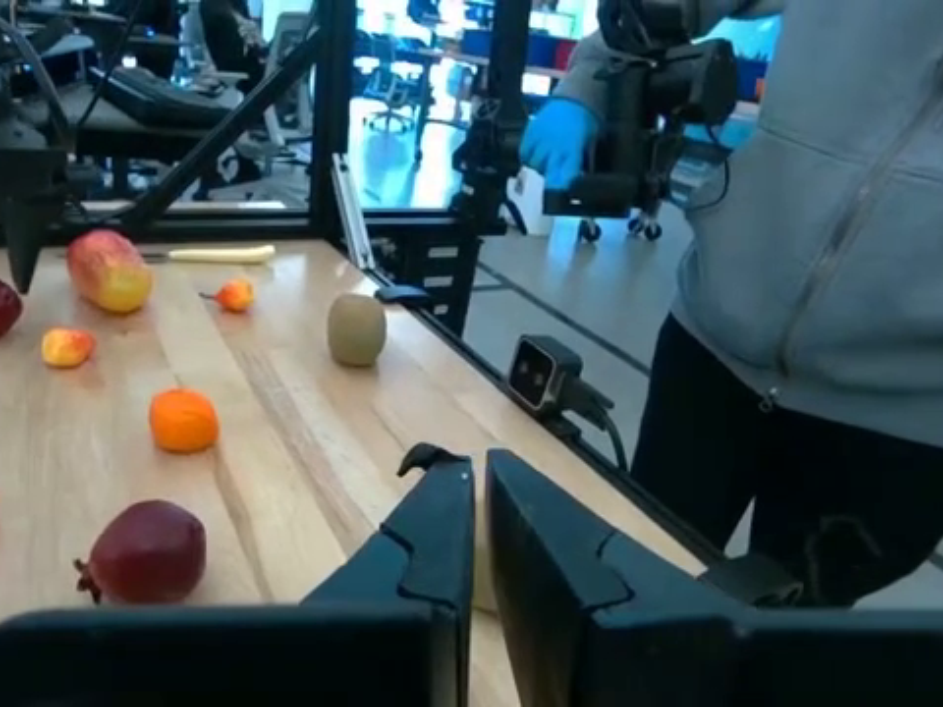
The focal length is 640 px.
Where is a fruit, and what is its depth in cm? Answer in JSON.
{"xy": [142, 568], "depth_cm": 26.4}
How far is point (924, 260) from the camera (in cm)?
44.6
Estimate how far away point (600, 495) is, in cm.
40.1
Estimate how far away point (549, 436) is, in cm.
45.6
